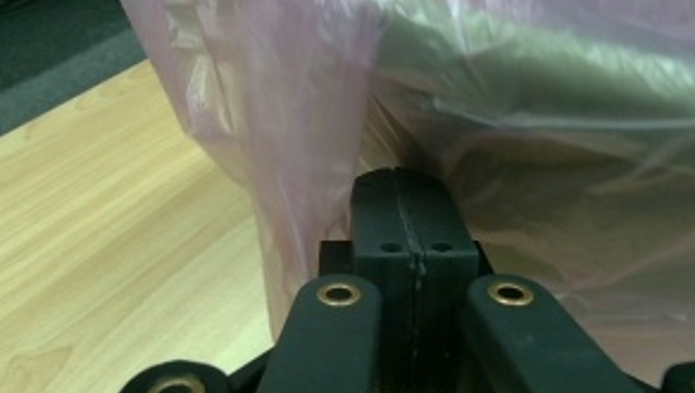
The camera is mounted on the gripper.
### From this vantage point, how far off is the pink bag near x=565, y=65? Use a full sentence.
The picture puts the pink bag near x=565, y=65 at a depth of 0.088 m.

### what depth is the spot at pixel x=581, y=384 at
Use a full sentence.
The z-distance from the camera to the spot at pixel x=581, y=384 is 0.056 m.

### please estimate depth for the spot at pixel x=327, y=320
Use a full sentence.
The spot at pixel x=327, y=320 lies at roughly 0.068 m from the camera.

